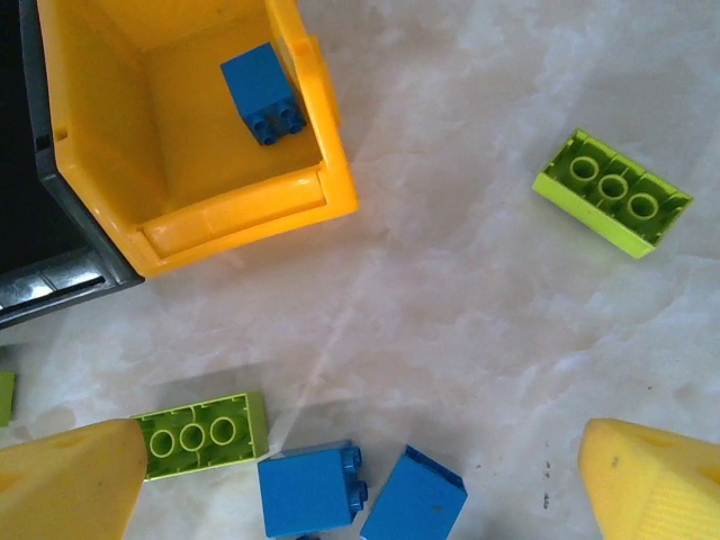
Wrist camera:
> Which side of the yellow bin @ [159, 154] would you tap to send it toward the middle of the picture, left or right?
left
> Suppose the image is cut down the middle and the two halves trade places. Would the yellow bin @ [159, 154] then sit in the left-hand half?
no
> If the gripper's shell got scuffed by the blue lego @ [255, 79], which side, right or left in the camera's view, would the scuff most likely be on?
left
